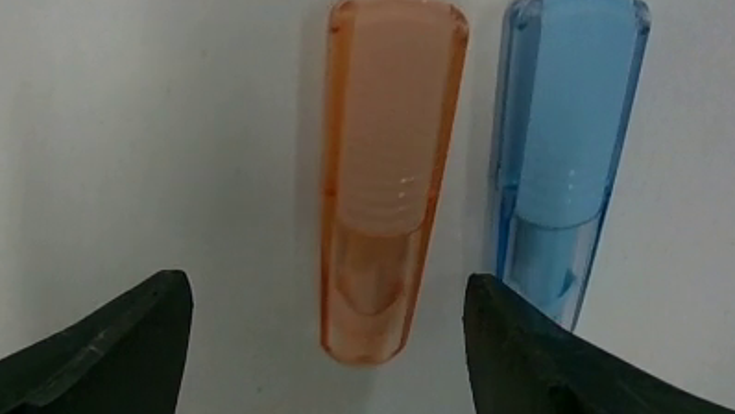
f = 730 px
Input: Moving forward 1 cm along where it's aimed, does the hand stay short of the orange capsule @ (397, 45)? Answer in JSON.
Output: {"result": true}
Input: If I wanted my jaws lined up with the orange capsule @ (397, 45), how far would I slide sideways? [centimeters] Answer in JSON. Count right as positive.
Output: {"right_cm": 1.5}
